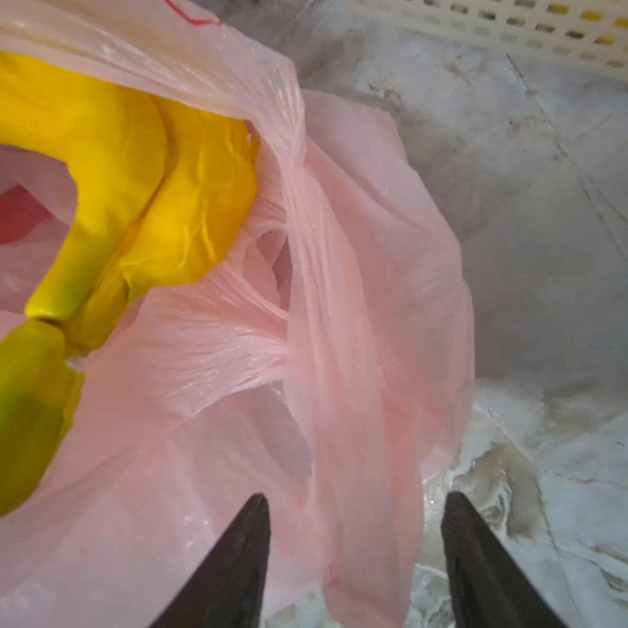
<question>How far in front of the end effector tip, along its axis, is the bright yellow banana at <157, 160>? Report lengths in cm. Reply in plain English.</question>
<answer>Measured along the approach axis, the fingertips are short of the bright yellow banana at <157, 160> by 5.9 cm.</answer>
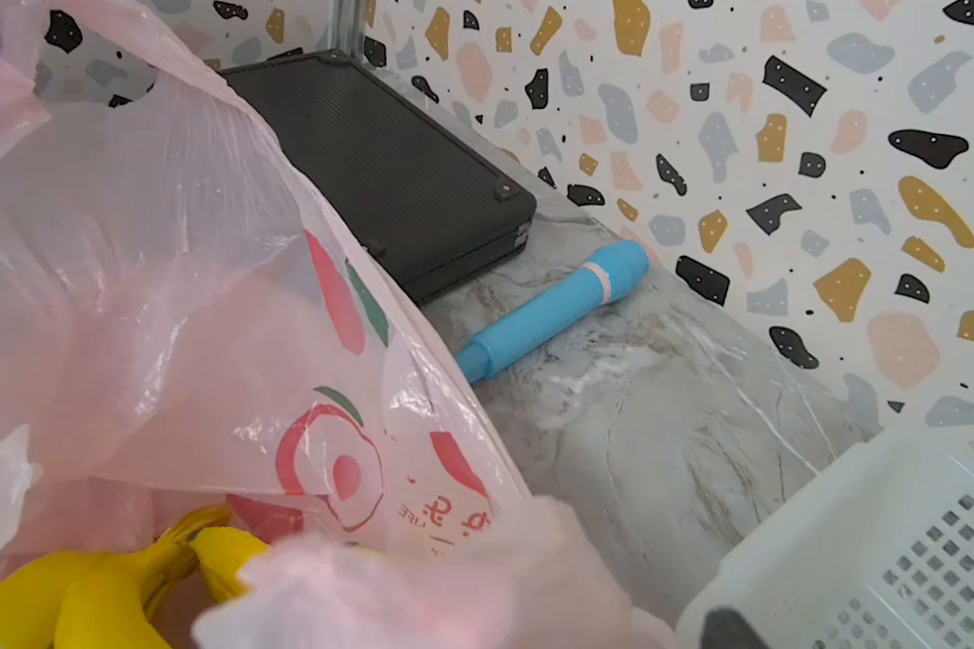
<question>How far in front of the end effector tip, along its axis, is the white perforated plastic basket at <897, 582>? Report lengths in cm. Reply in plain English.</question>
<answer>Measured along the approach axis, the fingertips are short of the white perforated plastic basket at <897, 582> by 23.9 cm.</answer>
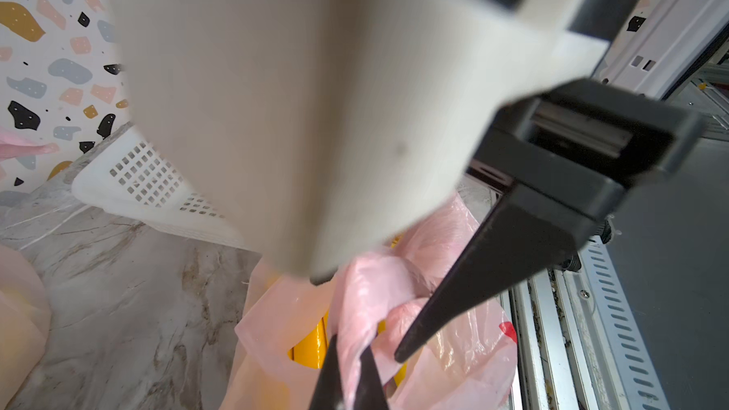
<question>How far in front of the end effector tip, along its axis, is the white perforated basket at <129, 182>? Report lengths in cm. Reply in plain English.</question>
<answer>Measured along the approach axis, the fingertips are short of the white perforated basket at <129, 182> by 25.6 cm.</answer>
